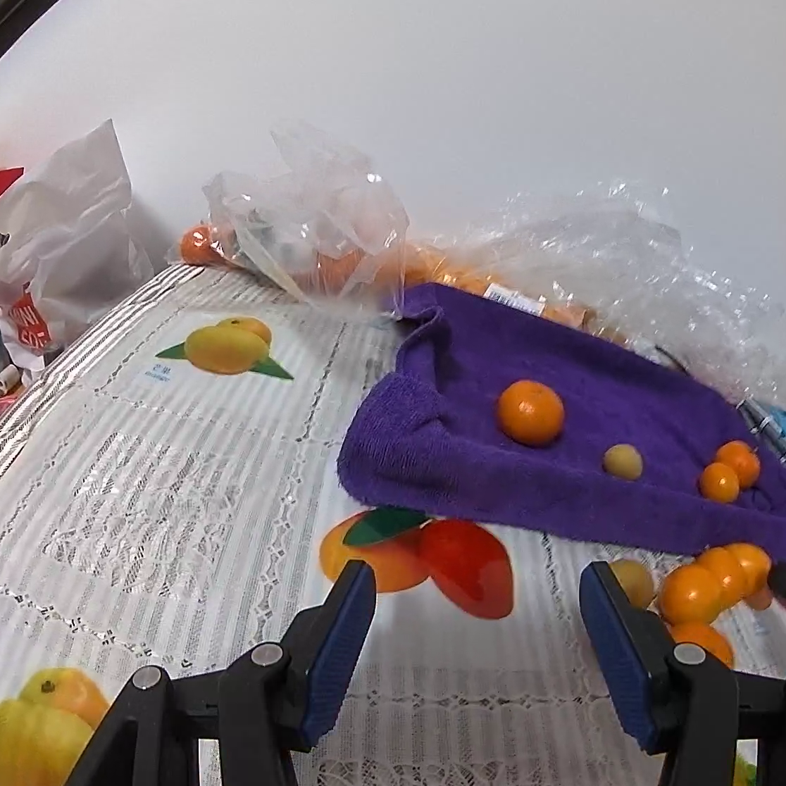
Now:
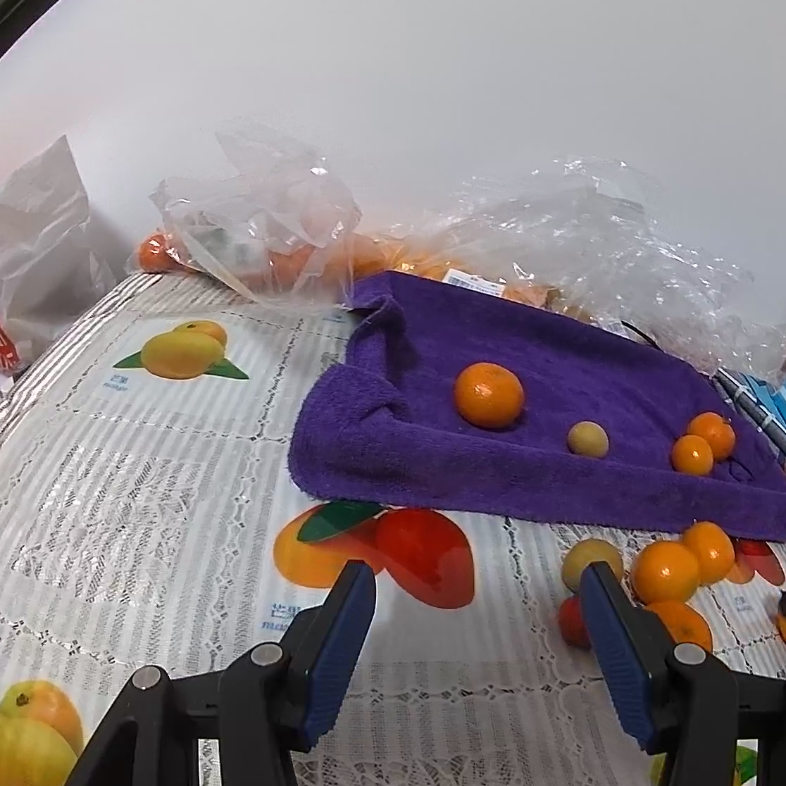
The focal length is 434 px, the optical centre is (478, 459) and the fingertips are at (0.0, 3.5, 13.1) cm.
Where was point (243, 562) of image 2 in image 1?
[288, 562]
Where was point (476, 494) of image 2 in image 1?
[518, 509]
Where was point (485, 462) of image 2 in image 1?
[528, 478]
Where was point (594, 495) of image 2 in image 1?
[627, 516]
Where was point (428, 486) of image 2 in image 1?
[473, 498]
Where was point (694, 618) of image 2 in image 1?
[718, 640]
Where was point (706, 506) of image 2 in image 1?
[731, 532]
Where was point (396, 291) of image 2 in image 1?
[442, 304]
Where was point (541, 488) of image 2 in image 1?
[578, 507]
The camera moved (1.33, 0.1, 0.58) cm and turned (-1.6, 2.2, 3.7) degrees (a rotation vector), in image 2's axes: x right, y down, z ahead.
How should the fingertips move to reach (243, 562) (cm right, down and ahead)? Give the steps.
Match in image 1: (288, 562)
Lens distortion: too large to triangulate
Depth by eye ~ 14.3 cm
Right of the camera ~ -8.8 cm
Down from the camera ~ 3.9 cm
From the fingertips = (right, down, depth) - fingertips = (-8.8, 3.9, 14.3) - (0.0, 3.5, 13.1) = (-8.8, 0.4, 1.2) cm
Between the fingers? no
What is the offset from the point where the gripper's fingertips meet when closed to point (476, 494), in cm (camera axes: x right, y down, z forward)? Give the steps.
Match in image 1: (518, 509)
Lens distortion: small
Without the rotation = (518, 509) rotated by (1.6, -2.2, -3.7) degrees = (504, 495)
Shift in x = 504 - 476 = 28 px
Pixels from centre = 504 - 478 = 26 px
Depth = (focal length * move right - pixels from centre * move ahead) / shift = (434 * 1.33 - 26 * 0.58) / 28 = (577.22 - 15.08) / 28 = 562.14 / 28 = 20.1 cm
Right of the camera = (x - centre x) * depth / focal length = (476 - 478) * 20.1 / 434 = -0.1 cm
Down from the camera = (y - centre y) * depth / focal length = (494 - 459) * 20.1 / 434 = 1.6 cm
From the fingertips = (right, down, depth) - fingertips = (-0.1, 1.6, 20.1) - (0.0, 3.5, 13.1) = (-0.1, -1.9, 7.0) cm
Between the fingers? no
